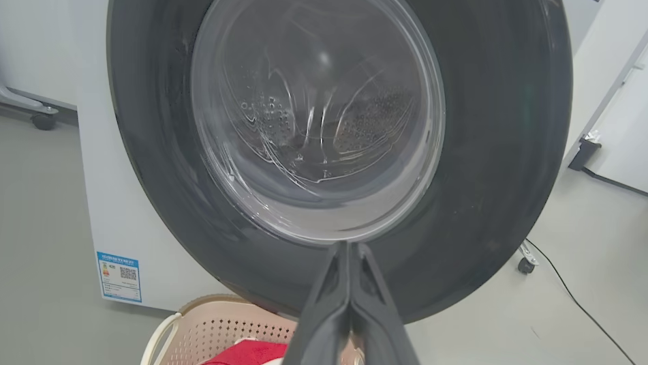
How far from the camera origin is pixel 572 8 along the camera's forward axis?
348mm

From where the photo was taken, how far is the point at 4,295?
474 millimetres

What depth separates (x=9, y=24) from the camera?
2.936 feet

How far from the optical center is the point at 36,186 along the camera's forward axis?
716 millimetres

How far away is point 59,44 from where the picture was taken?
915mm

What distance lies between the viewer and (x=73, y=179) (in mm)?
778

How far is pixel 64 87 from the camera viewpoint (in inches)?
38.08

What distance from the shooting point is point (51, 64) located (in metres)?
0.939
